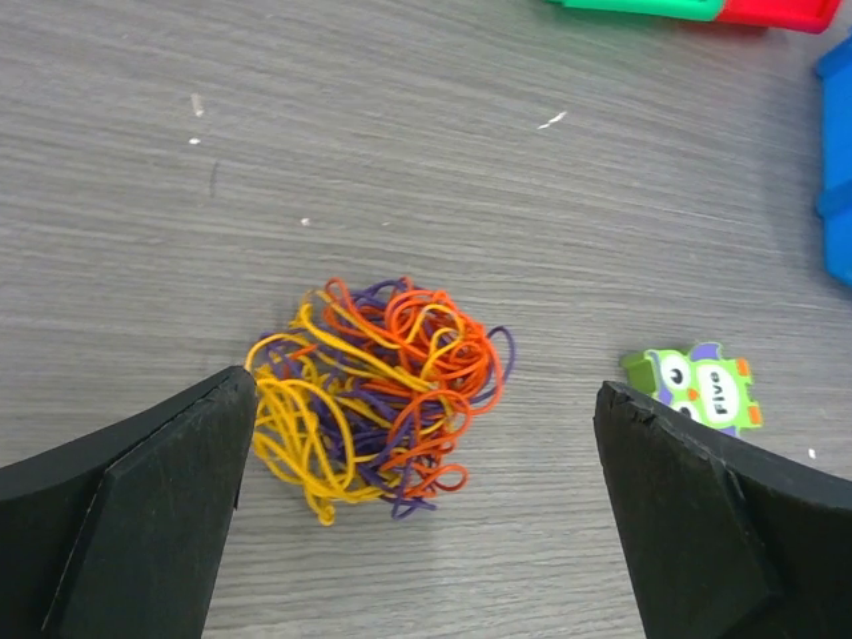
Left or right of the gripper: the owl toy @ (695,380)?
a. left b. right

b

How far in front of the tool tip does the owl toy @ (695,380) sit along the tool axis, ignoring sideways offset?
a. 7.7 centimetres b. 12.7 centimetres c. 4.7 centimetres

a

